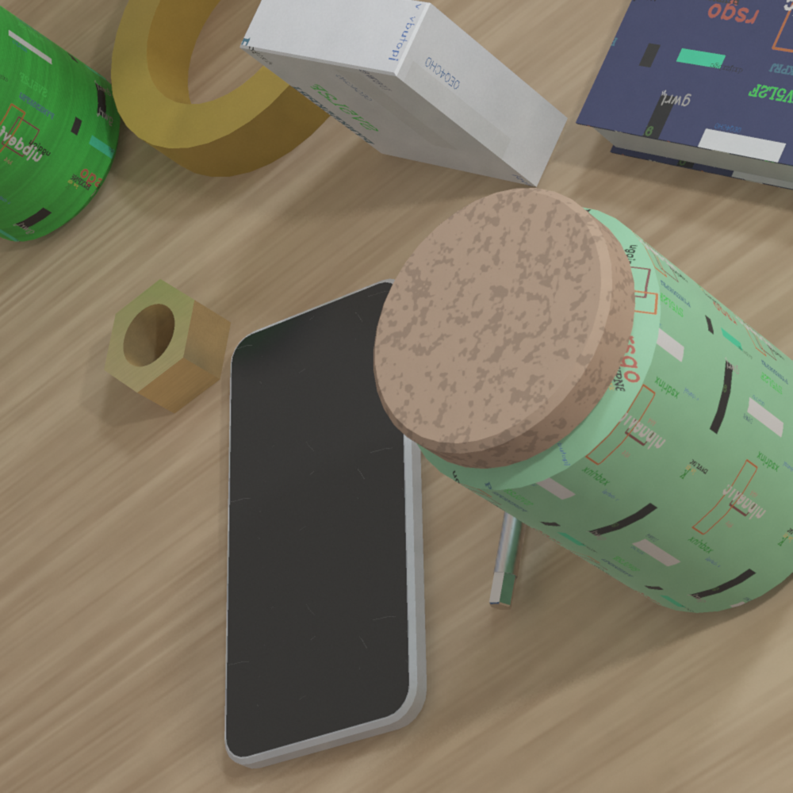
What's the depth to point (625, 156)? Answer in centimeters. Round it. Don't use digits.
Eighty centimetres
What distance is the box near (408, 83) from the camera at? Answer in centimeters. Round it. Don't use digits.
Seventy-seven centimetres
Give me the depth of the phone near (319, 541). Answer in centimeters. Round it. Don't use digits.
Eighty-one centimetres
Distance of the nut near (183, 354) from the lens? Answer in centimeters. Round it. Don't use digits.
Eighty-six centimetres
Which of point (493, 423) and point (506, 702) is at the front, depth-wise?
Point (493, 423)
